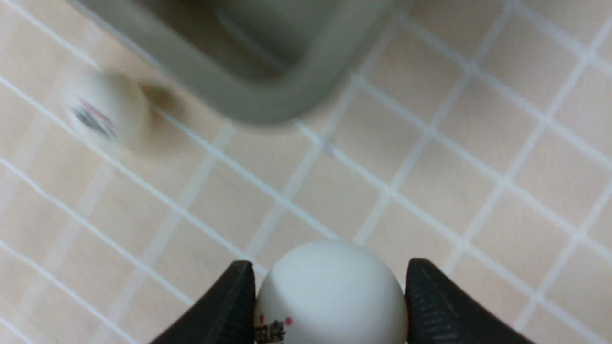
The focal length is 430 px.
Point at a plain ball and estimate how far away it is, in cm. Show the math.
Pixel: (330, 297)
Endpoints: (259, 292), (402, 292)
Size in pixels = 402 - 259 = 143 px
True size ≈ 3.5 cm
Depth = focal length * true size / size in pixels = 430 * 3.5 / 143 = 10.5 cm
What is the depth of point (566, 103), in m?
0.237
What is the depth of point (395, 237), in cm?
24.6
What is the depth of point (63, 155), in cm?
26.0
